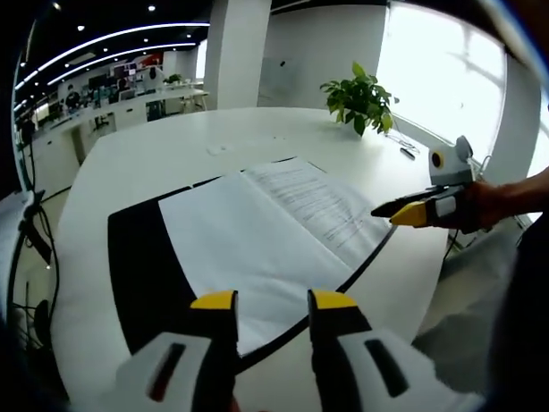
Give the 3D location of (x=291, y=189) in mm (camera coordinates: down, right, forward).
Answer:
(-33, 32, 367)

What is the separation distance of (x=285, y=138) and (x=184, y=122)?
469mm

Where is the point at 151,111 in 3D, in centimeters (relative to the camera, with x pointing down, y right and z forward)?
(-215.3, -279.5, 321.9)

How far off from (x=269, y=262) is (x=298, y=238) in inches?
2.37

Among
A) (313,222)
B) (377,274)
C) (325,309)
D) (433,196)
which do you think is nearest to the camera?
(325,309)

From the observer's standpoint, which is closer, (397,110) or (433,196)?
(433,196)

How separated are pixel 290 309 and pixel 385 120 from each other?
97.5cm

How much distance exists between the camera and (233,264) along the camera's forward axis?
230 mm

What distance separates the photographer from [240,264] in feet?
0.756

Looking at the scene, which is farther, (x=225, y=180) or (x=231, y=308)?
(x=225, y=180)

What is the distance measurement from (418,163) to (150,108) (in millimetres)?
4733

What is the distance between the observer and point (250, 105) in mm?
2794

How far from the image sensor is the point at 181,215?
0.284 metres

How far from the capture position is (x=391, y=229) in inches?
12.83

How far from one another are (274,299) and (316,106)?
3014 mm

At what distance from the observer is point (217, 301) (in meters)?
0.094

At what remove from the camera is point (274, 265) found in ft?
0.769

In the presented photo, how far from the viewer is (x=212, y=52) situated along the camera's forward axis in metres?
2.028

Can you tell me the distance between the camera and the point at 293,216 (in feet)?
1.010

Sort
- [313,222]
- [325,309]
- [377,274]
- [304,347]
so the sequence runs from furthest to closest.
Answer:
[313,222] → [377,274] → [304,347] → [325,309]

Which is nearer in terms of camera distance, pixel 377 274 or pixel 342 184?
pixel 377 274

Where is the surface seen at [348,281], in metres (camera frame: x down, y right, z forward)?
(0.104, 0.101, 0.230)

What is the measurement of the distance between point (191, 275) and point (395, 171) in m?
0.689
